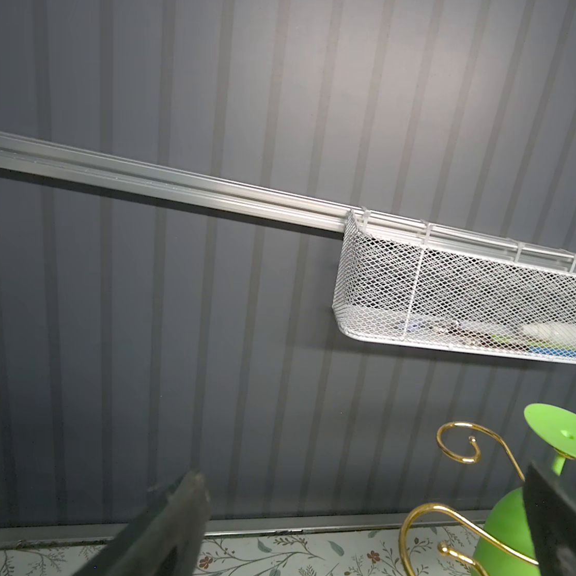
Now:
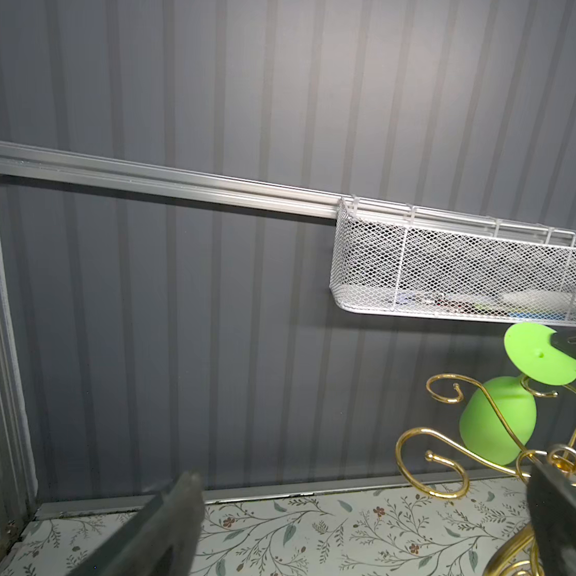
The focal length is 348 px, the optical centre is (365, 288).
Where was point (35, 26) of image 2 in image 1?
[20, 0]
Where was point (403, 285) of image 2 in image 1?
[413, 309]
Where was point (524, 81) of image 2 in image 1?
[555, 95]
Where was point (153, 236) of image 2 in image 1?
[140, 240]
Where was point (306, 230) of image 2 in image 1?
[309, 243]
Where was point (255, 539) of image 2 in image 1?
out of view
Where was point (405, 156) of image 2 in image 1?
[422, 168]
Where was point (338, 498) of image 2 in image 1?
[328, 538]
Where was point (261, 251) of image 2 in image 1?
[259, 263]
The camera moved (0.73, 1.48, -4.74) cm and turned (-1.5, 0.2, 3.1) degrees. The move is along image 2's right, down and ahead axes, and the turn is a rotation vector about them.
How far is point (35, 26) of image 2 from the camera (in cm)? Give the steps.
Same point in image 1: (20, 0)
Lens distortion: small, but non-square pixels can throw off triangulation
Estimated depth ≈ 37.4 cm
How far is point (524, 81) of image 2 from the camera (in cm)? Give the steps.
Same point in image 1: (555, 95)
Lens distortion: small, but non-square pixels can throw off triangulation
Estimated depth ≈ 50.7 cm
